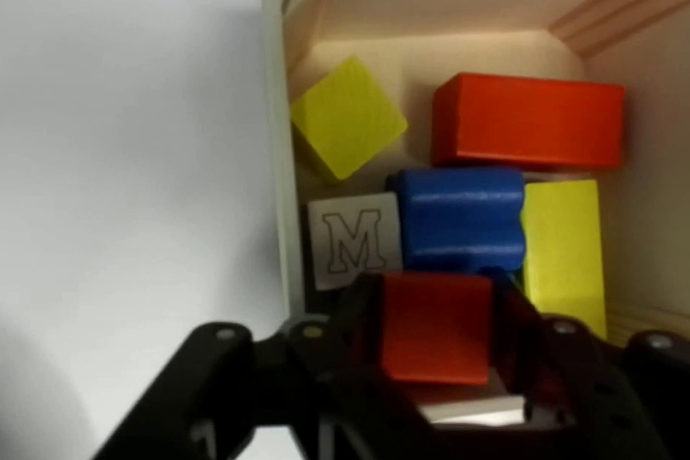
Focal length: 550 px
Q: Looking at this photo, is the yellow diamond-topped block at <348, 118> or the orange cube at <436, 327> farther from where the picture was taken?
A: The yellow diamond-topped block
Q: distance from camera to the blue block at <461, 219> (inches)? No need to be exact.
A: Approximately 7 inches
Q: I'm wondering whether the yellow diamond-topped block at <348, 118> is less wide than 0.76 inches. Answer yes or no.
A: No
